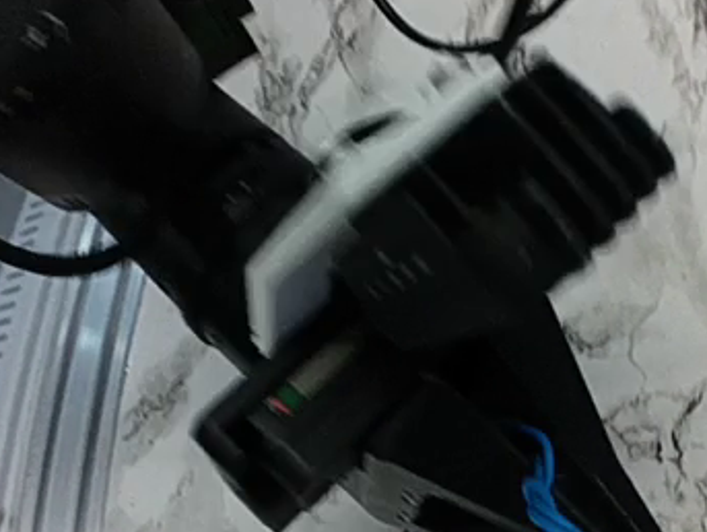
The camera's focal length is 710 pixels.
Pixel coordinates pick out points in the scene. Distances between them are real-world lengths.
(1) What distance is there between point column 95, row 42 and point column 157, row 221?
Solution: It's about 6.4 centimetres.
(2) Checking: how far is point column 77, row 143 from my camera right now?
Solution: 14.4 centimetres or so.
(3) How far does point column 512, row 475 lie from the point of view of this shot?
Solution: About 14.3 centimetres.
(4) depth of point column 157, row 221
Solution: It's 18.4 centimetres away.
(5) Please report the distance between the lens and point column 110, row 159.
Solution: About 15.5 centimetres.
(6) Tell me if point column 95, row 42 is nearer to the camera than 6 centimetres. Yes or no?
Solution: no
